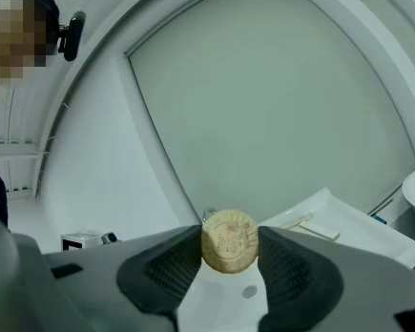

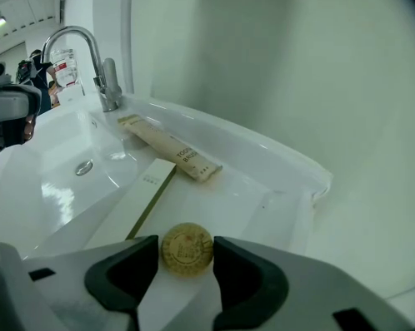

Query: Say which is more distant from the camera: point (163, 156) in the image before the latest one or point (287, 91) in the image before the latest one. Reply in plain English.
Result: That would be point (163, 156) in the image before the latest one.
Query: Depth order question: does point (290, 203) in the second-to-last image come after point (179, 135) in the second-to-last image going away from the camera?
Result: No
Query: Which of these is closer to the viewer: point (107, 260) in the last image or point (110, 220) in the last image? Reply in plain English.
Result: Should be point (107, 260) in the last image.
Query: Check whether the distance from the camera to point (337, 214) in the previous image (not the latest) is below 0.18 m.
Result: No
